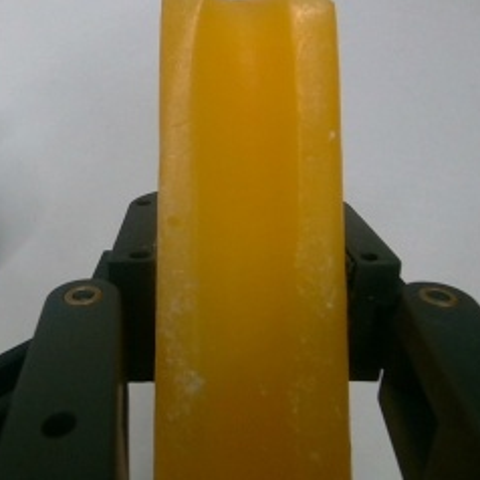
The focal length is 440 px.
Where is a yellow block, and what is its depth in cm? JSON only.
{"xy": [251, 416], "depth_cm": 6.9}
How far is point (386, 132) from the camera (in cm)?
24.0
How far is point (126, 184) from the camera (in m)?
0.225
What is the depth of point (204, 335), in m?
0.071
